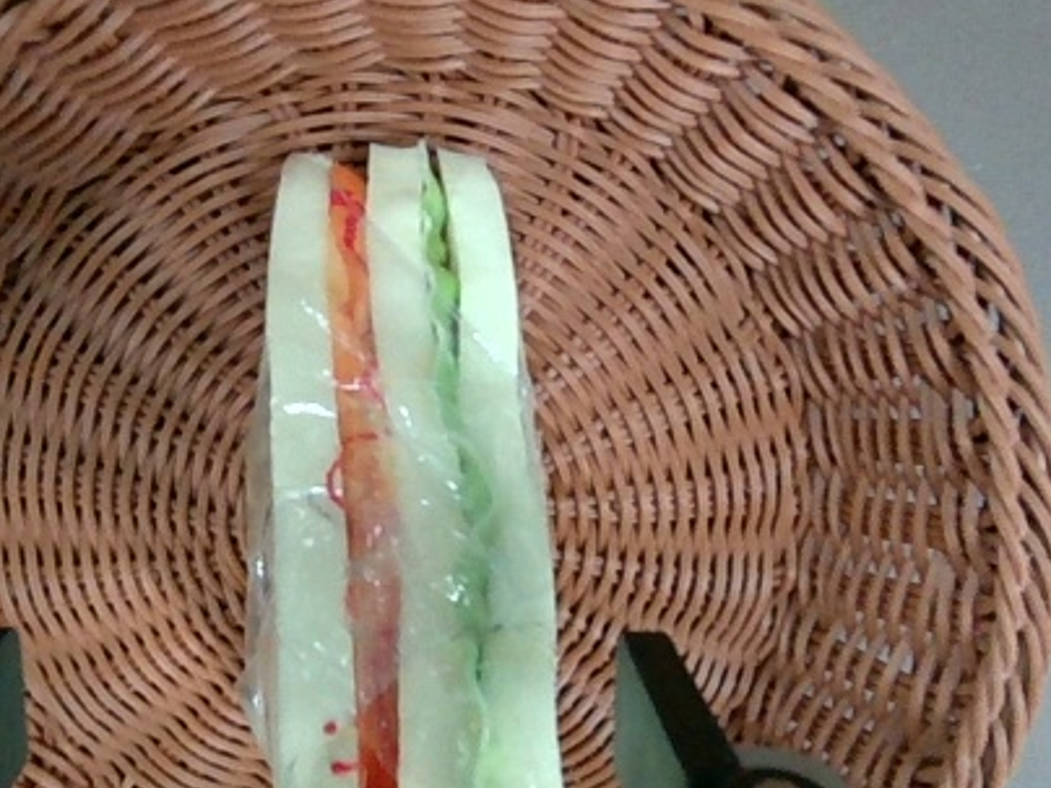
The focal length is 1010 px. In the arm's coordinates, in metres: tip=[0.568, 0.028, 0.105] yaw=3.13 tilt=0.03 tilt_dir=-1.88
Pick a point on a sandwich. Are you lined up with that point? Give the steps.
Sandwich: pixel (401, 568)
Where the gripper would land: (330, 626)
Error right in the image: about 0.013 m
Error up in the image: about 0.007 m
Image right, in the arm's axes = (cos(yaw), sin(yaw)) = (cos(3.13), sin(3.13)) = (-1.000, 0.012)
Image up, in the arm's axes = (-sin(yaw), cos(yaw)) = (-0.012, -1.000)
Move = error right * image right + error up * image up = 0.013 * (-1.000, 0.012) + 0.007 * (-0.012, -1.000) = (-0.013, -0.007) m
Target = tip + move = (0.568, 0.028) + (-0.013, -0.007) = (0.555, 0.021) m
Length of the move = sqrt((-0.013)^2 + (-0.007)^2) = 0.015 m
Lined up (within 0.02 m)? 0.015 < 0.02, so yes
